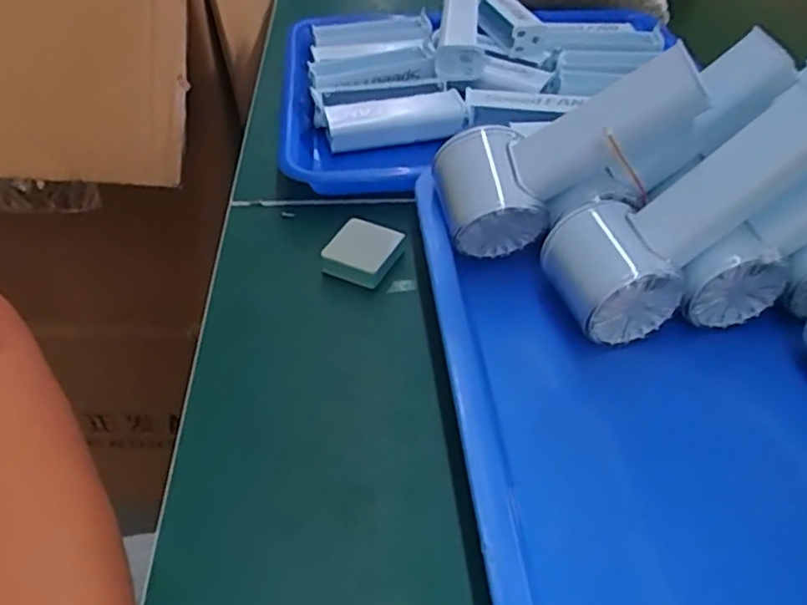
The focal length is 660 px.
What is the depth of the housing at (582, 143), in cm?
35.7
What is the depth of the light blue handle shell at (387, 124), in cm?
47.4
